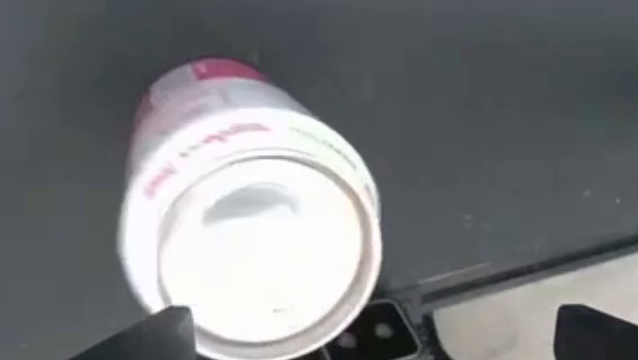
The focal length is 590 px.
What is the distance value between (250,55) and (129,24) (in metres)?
0.048

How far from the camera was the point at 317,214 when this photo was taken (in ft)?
0.449

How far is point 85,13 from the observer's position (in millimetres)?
224

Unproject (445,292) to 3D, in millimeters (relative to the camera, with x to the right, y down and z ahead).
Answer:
(69, 61, 314)

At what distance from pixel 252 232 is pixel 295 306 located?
23mm

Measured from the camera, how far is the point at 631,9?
0.280 metres

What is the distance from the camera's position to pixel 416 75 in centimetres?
26.5

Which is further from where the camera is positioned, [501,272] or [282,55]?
[501,272]

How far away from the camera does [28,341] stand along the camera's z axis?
26.4 cm

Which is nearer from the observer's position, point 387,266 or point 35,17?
point 35,17

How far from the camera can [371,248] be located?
0.143 metres

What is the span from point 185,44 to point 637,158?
238 mm

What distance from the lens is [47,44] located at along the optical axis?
0.737 ft

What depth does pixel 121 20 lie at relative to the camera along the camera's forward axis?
22.8cm

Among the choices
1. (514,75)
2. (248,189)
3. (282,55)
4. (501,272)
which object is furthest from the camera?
(501,272)

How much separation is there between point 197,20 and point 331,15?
0.054 meters

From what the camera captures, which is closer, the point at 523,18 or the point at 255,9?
the point at 255,9

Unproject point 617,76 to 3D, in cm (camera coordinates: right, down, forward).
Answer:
(14.7, -5.0, 29.1)

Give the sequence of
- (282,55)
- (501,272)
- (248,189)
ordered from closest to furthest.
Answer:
(248,189), (282,55), (501,272)

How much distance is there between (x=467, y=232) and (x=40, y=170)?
0.203 meters

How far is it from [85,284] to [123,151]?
66 mm

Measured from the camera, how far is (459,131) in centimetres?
28.0

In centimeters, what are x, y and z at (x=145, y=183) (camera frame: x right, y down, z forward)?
(-3.9, 0.1, 13.4)
